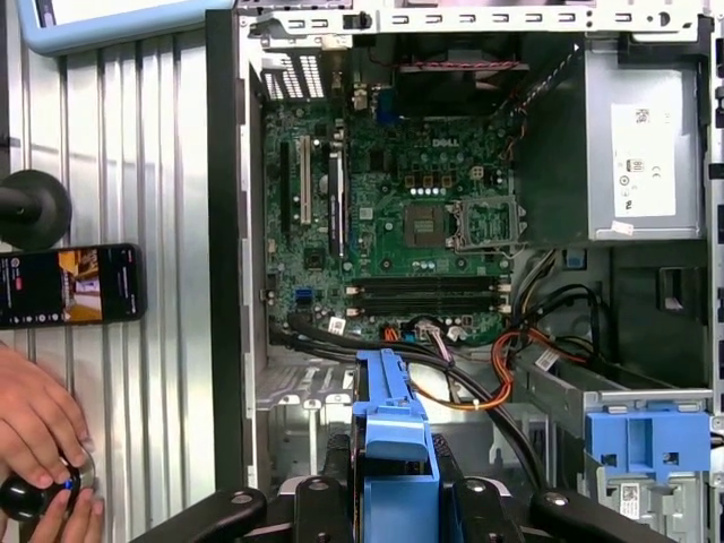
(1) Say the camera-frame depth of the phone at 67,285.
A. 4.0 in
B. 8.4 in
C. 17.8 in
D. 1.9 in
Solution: C
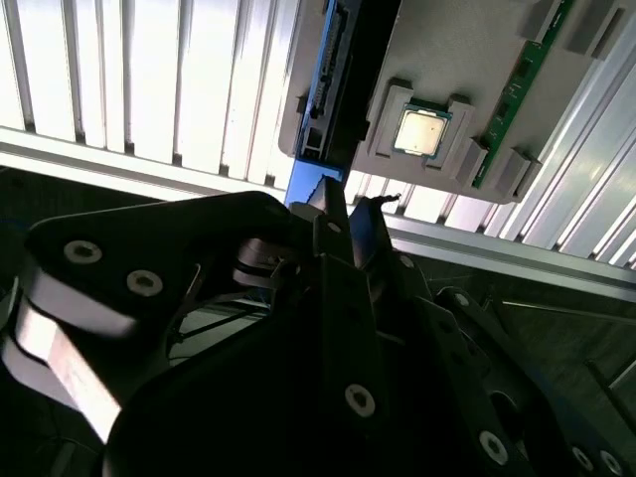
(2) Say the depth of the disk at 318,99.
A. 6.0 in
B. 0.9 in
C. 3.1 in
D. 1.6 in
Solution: A
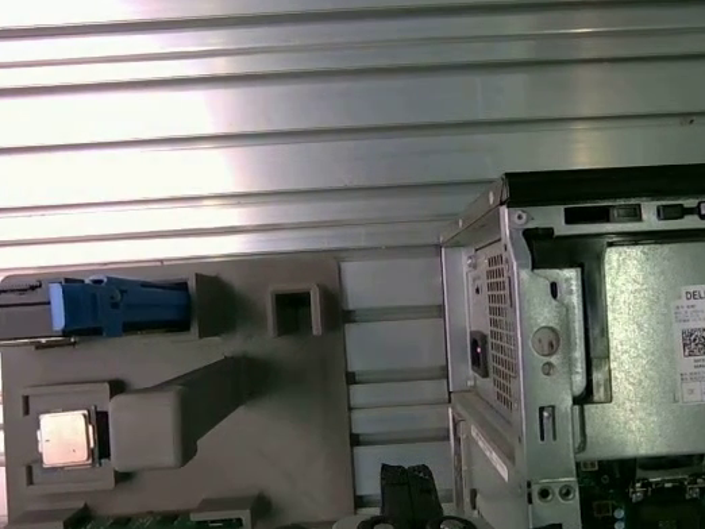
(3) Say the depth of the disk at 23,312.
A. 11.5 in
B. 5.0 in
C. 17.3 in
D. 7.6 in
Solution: D
